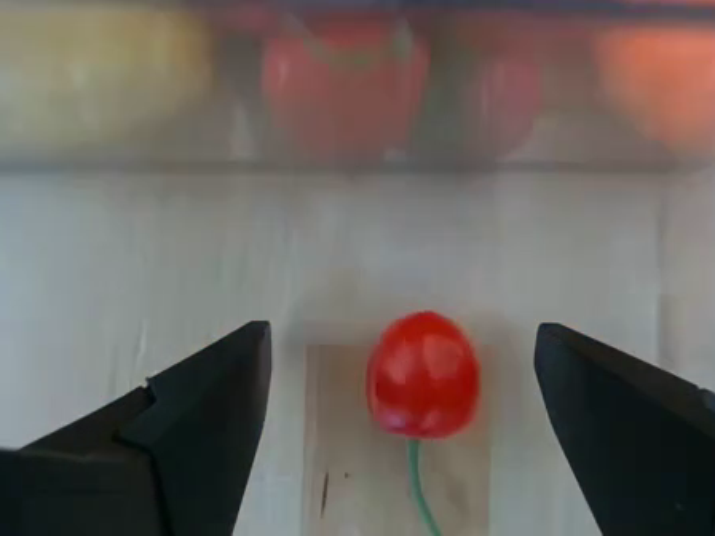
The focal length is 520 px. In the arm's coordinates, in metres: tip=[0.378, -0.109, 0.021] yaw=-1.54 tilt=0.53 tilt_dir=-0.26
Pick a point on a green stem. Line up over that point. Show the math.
Green stem: pixel (414, 472)
Spot straight below the gripper: (406, 344)
Error right in the picture ≈ 0.004 m
Error up in the picture ≈ -0.029 m
Picture right, in the arm's axes = (cos(yaw), sin(yaw)) = (cos(-1.54), sin(-1.54)) = (0.031, -1.000)
Picture up, in the arm's axes = (-sin(yaw), cos(yaw)) = (1.000, 0.031)
Move = error right · picture right + error up · picture up = 0.004 · (0.031, -1.000) + (-0.029) · (1.000, 0.031) = (-0.029, -0.005) m
New position = tip + move = (0.378, -0.109) + (-0.029, -0.005) = (0.349, -0.114) m
Length of the move = √((-0.029)² + (-0.005)²) = 0.029 m
Lined up already (within 0.02 m)? 0.029 ≥ 0.02, so no
